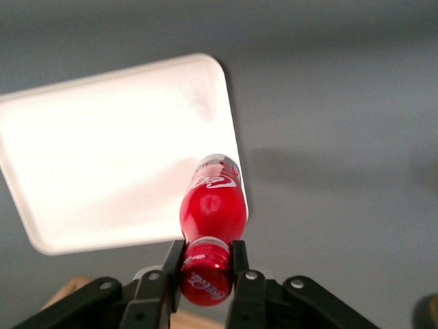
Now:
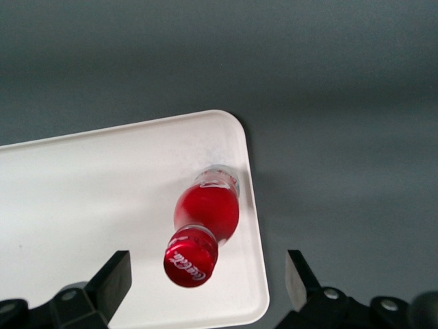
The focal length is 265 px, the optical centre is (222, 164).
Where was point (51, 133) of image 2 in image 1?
[65, 78]
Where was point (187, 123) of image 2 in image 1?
[177, 66]
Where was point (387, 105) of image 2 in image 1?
[348, 47]
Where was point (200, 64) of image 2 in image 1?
[186, 13]
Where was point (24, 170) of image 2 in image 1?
[45, 109]
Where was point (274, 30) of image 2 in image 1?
out of view
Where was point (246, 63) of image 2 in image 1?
[225, 11]
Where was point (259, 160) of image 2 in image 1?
[238, 97]
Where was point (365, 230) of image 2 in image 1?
[326, 157]
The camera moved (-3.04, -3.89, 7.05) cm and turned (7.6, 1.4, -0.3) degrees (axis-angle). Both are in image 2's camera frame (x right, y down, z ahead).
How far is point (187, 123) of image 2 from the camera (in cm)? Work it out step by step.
In image 1: (177, 66)
Lens distortion: small
Corrected for the turn = (177, 66) rotated by (-7.6, -1.4, 0.3) degrees = (173, 104)
Parallax in y = 104 − 123 = -19 px
Pixels from centre = 104 − 164 = -60 px
Depth = (focal length × move down − pixels from centre × move ahead) ÷ parallax = (265 × (-3.89) − (-60) × 7.05) ÷ (-19) = (-1030.85 − (-423)) ÷ (-19) = -607.85 ÷ (-19) = 32.0 cm
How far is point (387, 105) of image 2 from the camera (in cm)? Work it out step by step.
In image 1: (348, 47)
Lens distortion: small
Corrected for the turn = (348, 47) rotated by (-7.6, -1.4, 0.3) degrees = (335, 89)
Parallax in x = 335 − 387 = -52 px
Pixels from centre = 335 − 222 = 113 px
Depth = (focal length × move right − pixels from centre × move ahead) ÷ parallax = (265 × (-3.04) − 113 × 7.05) ÷ (-52) = (-805.6 − 796.65) ÷ (-52) = -1602.25 ÷ (-52) = 30.8 cm
